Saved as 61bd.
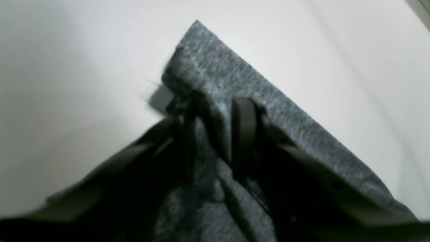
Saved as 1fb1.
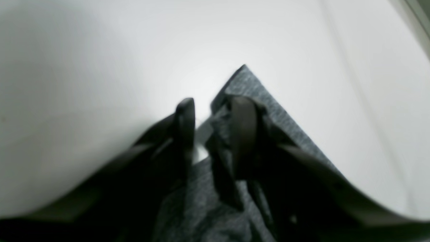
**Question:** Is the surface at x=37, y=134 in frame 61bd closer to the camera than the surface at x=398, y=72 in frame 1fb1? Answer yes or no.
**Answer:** yes

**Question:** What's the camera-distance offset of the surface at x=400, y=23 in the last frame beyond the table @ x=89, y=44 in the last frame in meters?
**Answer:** 0.158 m

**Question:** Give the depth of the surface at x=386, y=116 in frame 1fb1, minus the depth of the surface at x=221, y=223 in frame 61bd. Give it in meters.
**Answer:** 0.109 m

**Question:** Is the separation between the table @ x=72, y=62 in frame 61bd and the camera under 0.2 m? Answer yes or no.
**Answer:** yes

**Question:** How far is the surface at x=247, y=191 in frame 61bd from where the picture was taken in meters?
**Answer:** 0.138 m

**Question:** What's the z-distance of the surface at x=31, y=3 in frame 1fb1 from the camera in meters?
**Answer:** 0.129 m

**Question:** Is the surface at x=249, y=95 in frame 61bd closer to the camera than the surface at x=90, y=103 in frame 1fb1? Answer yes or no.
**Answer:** no

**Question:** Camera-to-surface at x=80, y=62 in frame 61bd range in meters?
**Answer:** 0.132 m

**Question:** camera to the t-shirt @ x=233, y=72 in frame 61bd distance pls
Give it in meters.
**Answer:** 0.165 m

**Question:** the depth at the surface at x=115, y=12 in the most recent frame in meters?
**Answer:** 0.147 m

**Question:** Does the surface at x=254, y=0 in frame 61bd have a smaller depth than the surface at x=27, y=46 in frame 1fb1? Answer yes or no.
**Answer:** no

